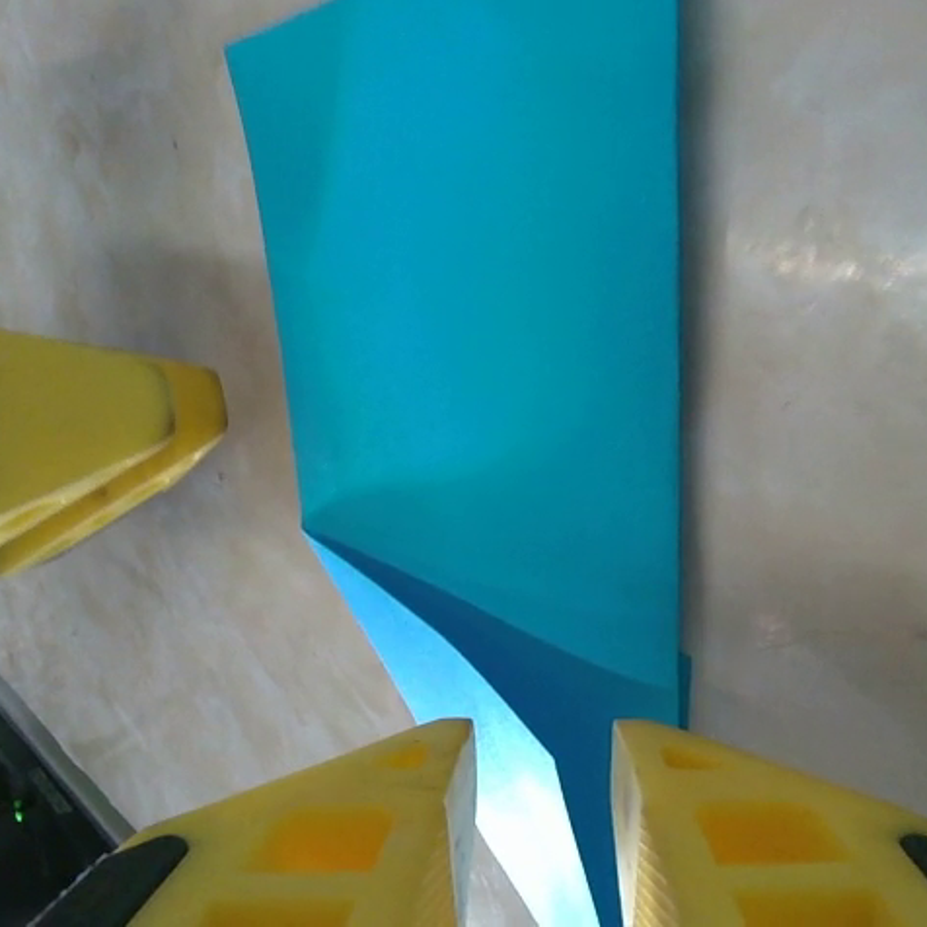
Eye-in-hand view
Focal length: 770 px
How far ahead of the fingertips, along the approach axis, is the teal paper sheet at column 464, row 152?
6.4 cm
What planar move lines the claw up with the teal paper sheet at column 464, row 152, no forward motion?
left: 1.2 cm and up: 6.5 cm
